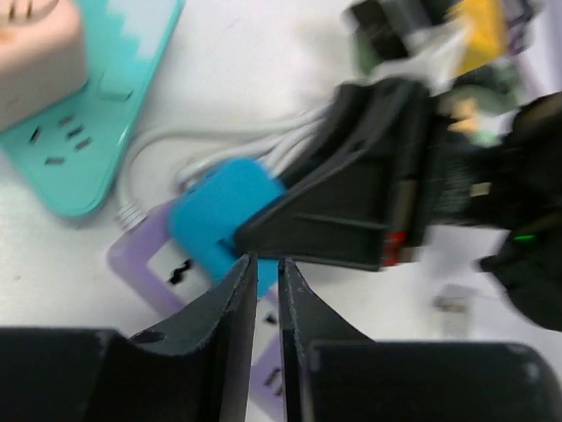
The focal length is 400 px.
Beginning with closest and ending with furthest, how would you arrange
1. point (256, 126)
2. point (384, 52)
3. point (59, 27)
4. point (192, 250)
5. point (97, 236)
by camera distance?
point (59, 27) → point (192, 250) → point (97, 236) → point (384, 52) → point (256, 126)

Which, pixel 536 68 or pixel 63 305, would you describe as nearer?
pixel 63 305

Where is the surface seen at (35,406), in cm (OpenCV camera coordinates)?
(-1.9, 1.5, 3.0)

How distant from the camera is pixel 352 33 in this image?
0.358 meters

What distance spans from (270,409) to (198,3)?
0.890ft

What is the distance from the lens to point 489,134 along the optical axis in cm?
47.1

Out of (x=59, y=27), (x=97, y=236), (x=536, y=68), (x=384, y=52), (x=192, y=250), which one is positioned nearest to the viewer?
(x=59, y=27)

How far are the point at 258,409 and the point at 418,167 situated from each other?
0.177 metres

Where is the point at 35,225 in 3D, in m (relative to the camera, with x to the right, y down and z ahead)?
(-0.123, 0.007, 0.199)

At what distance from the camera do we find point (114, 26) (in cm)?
19.2

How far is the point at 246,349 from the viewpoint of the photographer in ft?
0.403

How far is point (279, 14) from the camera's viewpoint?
0.312m

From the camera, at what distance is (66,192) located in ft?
0.591

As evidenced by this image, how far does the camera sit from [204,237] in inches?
7.59

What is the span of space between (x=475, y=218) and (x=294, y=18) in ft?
0.675

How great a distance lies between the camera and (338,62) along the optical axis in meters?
0.341

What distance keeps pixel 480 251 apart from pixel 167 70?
0.358 m

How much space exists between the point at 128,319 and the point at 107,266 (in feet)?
0.100

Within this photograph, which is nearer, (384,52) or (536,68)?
(384,52)

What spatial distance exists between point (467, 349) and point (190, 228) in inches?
6.62

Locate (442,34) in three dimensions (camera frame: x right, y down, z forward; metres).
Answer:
(0.087, -0.095, 0.215)

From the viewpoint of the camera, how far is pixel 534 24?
23.74 inches

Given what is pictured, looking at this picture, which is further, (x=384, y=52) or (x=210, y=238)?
(x=384, y=52)
